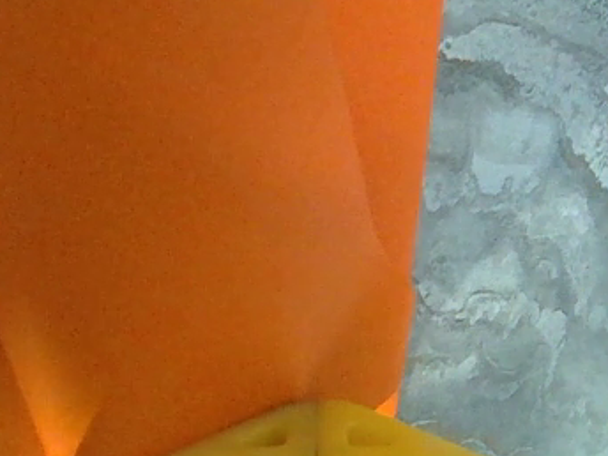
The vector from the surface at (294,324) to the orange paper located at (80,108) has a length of 3.8cm.
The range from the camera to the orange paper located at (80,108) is 6.1cm.
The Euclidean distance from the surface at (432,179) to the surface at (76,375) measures 5.6cm.
